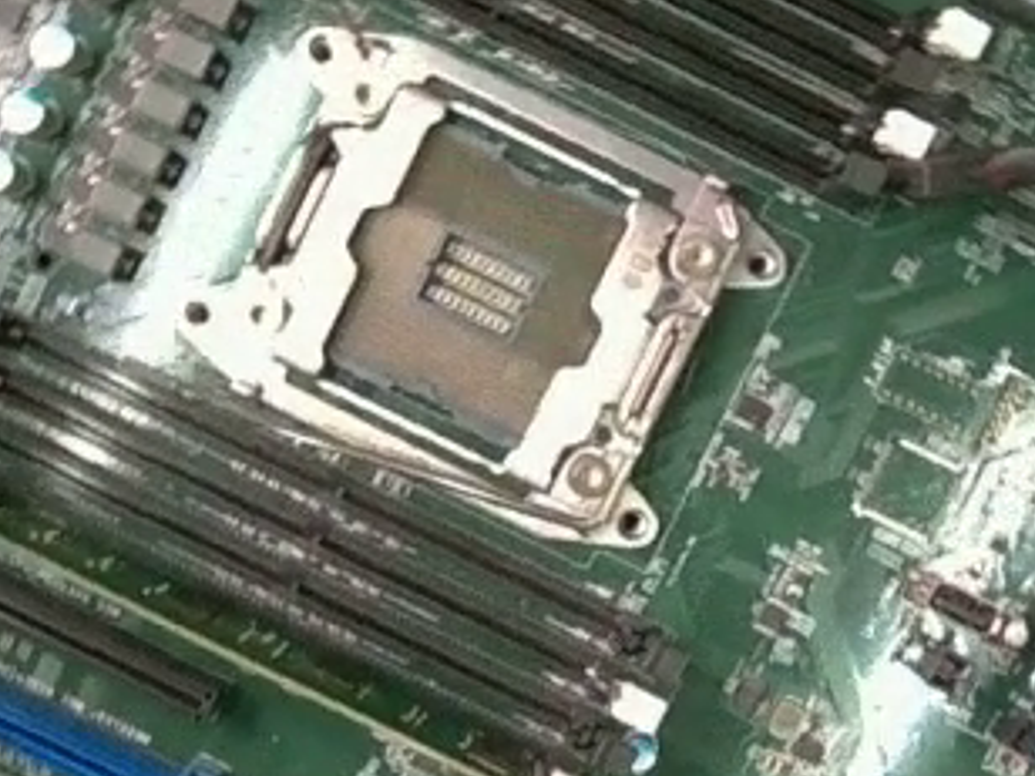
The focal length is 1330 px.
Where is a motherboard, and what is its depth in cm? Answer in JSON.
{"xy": [347, 377], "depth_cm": 25.9}
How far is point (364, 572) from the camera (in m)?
0.26
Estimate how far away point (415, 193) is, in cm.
25.6
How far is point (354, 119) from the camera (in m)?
0.25
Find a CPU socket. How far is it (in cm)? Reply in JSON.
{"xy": [475, 293], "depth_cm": 25.8}
